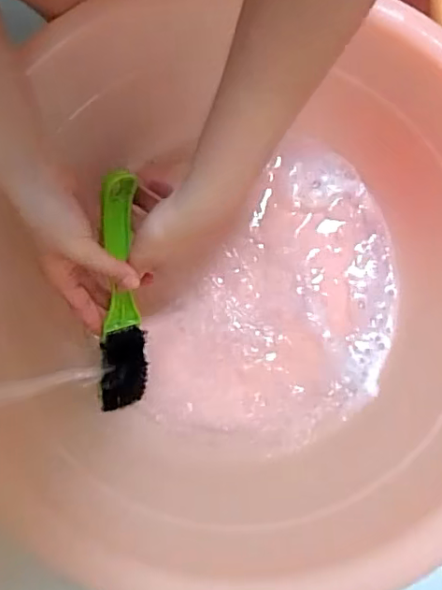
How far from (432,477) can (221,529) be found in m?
0.162

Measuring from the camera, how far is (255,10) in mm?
299

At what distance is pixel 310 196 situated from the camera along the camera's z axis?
1.859 feet

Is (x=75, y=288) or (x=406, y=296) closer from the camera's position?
(x=75, y=288)

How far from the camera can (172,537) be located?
0.436 meters

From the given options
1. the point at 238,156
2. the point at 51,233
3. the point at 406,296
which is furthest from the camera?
the point at 406,296

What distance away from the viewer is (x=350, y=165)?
1.859 ft

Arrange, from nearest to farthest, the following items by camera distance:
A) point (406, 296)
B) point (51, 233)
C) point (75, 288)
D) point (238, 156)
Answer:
point (238, 156) → point (51, 233) → point (75, 288) → point (406, 296)

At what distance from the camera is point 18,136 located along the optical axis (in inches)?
14.89

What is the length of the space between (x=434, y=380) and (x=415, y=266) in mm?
107

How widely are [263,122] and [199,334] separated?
0.930ft

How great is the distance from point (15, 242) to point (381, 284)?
1.149 feet

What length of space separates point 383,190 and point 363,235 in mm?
49

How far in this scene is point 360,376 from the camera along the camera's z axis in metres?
0.550

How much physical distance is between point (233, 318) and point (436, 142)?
249 mm

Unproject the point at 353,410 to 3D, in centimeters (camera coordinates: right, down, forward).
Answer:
(12.6, 10.8, 54.6)

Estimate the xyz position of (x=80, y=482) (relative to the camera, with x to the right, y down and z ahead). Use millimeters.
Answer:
(-113, 148, 460)

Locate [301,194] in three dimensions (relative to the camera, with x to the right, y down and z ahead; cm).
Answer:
(8.3, -10.6, 56.7)

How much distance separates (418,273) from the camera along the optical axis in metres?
0.521

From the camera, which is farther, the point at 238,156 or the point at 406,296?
the point at 406,296

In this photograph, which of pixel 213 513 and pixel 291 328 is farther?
pixel 291 328

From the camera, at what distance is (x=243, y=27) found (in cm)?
31.2

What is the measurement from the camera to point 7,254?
1.492 feet
